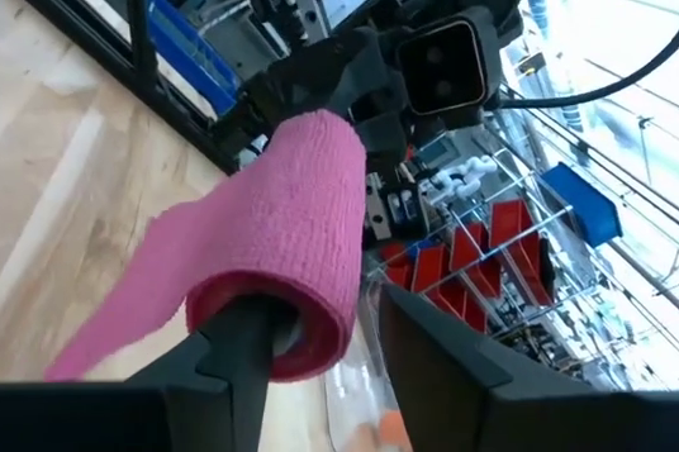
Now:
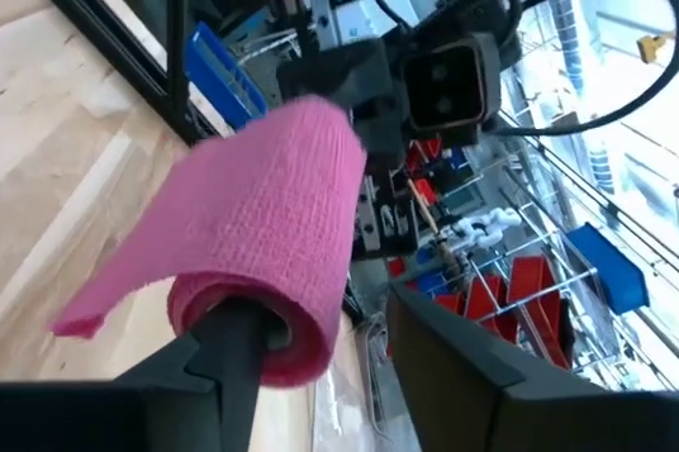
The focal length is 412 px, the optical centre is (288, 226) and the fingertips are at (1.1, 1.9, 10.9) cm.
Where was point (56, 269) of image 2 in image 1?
[46, 258]
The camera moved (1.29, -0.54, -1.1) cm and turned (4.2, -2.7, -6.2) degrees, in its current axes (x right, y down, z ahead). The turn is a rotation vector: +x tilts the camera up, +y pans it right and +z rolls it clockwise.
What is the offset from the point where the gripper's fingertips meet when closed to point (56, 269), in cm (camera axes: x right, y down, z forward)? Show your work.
Match in image 1: (46, 258)
Lens distortion: small
Without the rotation = (46, 258) rotated by (-4.2, 2.7, 6.2) degrees = (66, 262)
Disparity in x = 66 − 56 = 10 px
Pixels from centre = 66 − 288 = -222 px
Depth = (focal length × move right − pixels from centre × move ahead) ÷ disparity = (412 × 1.29 − (-222) × (-1.1)) ÷ 10 = (531.48 − 244.2) ÷ 10 = 287.28 ÷ 10 = 28.7 cm
Right of the camera = (x − centre x) × depth ÷ focal length = (56 − 288) × 28.7 ÷ 412 = -16.2 cm
Down from the camera = (y − centre y) × depth ÷ focal length = (269 − 226) × 28.7 ÷ 412 = 3.0 cm
Offset = (right, down, depth) − fingertips = (-16.2, 3.0, 28.7) − (1.1, 1.9, 10.9) = (-17.3, 1.1, 17.8) cm
Is that point where the fingertips would close? no
